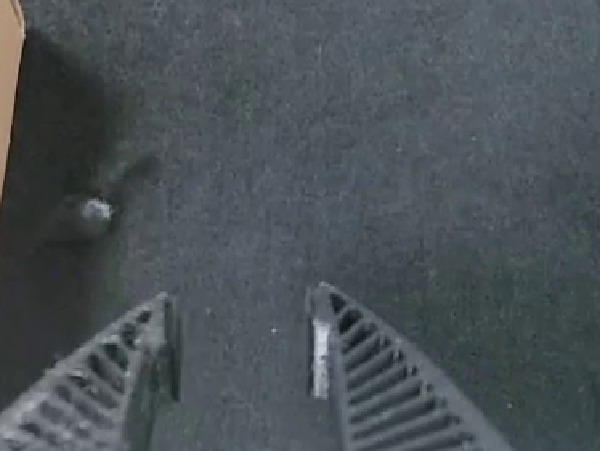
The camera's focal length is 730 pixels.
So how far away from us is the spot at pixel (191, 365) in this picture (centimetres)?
18.7
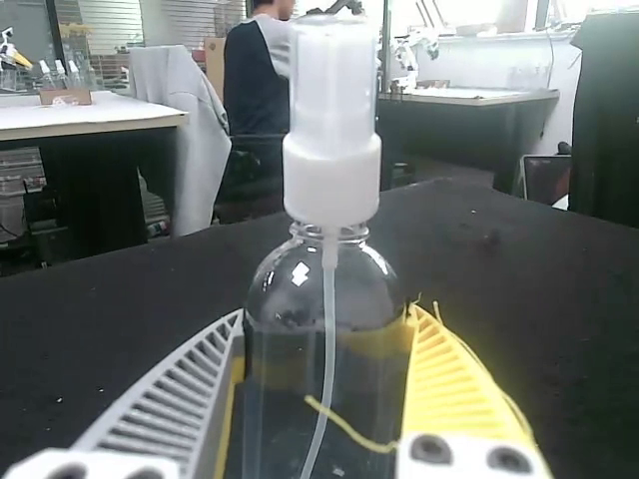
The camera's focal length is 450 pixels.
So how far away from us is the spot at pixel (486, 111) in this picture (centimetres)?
219.5
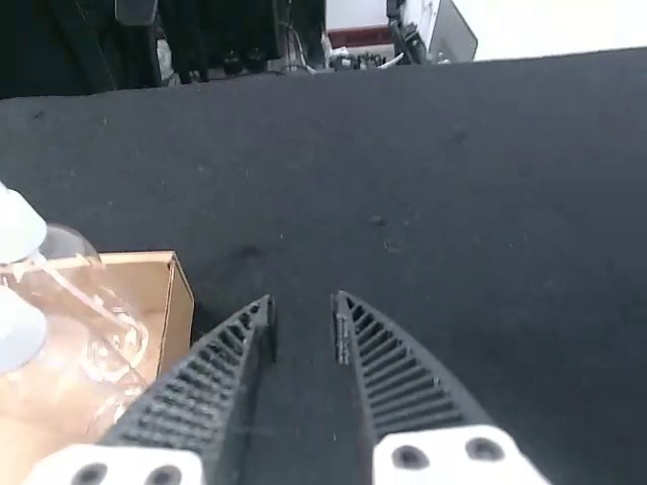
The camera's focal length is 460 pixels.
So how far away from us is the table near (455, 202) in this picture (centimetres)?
29.4
